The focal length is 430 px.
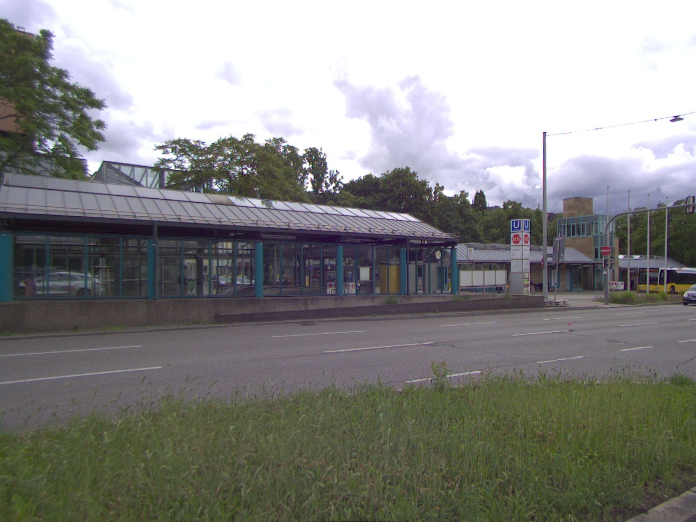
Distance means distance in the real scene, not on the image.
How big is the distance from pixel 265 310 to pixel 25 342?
22.1 ft

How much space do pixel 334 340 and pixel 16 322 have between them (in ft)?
27.5

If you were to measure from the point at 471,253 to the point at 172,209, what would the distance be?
28439 millimetres

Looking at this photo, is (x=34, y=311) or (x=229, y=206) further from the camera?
(x=229, y=206)

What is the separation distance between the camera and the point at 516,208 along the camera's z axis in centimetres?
7512

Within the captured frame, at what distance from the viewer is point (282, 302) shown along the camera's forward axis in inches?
627

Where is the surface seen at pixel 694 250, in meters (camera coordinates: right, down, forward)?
(54.91, -1.53, 66.50)

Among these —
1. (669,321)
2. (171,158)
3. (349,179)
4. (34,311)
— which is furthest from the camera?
(349,179)

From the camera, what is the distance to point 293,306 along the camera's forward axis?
16.2 metres

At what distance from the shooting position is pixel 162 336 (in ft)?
35.1

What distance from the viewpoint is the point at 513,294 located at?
71.7ft

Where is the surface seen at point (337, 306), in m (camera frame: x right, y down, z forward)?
(-0.41, 1.68, 16.29)

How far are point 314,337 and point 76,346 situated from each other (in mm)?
4980

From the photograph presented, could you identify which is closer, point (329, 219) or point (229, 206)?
point (229, 206)

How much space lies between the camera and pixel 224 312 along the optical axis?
1398 centimetres

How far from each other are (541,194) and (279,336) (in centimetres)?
2363

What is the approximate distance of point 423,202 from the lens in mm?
59456

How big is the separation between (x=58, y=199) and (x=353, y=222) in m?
10.8

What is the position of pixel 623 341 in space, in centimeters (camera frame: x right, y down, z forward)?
(638, 179, 976)

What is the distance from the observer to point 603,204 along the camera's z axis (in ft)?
102

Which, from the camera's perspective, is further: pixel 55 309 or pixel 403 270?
pixel 403 270

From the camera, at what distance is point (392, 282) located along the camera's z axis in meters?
19.8

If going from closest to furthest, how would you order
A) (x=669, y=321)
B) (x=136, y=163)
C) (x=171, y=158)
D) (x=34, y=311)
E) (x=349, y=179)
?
(x=34, y=311) < (x=669, y=321) < (x=171, y=158) < (x=136, y=163) < (x=349, y=179)
